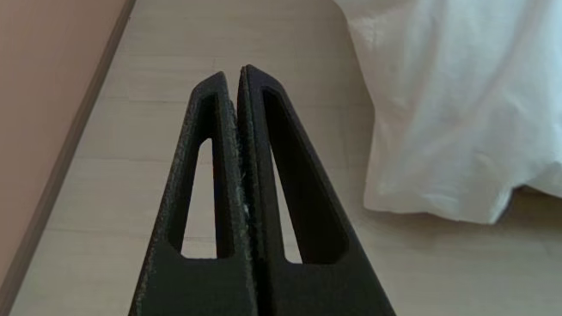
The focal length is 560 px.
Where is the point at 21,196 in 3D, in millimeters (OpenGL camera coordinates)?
(-434, -66, -895)

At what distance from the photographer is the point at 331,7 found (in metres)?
1.62

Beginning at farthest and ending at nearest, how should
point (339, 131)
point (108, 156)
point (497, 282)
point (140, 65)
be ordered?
point (140, 65) > point (339, 131) > point (108, 156) > point (497, 282)

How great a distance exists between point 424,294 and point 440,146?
247 mm

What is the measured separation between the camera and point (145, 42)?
1456mm

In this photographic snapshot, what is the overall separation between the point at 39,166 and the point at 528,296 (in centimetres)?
82.6

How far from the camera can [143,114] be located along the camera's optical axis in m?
1.23

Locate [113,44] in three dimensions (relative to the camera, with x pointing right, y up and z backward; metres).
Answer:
(-0.434, 0.295, -1.397)

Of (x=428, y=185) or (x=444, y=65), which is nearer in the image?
(x=444, y=65)

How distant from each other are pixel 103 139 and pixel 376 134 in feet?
1.88

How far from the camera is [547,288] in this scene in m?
0.96

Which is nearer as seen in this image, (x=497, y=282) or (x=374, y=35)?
(x=374, y=35)

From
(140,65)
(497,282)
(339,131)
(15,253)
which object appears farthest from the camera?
(140,65)

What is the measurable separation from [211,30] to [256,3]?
0.20 metres

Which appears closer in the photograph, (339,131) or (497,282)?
(497,282)

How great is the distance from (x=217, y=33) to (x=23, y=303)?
35.25 inches

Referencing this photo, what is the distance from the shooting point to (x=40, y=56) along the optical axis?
0.94 meters

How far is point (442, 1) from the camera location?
2.510ft

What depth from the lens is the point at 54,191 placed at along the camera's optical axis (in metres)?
1.01

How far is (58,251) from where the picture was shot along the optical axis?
37.02 inches

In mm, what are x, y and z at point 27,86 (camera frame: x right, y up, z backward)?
(-430, 121, -898)

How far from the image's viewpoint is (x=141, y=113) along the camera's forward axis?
1233mm

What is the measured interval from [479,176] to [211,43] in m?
0.84
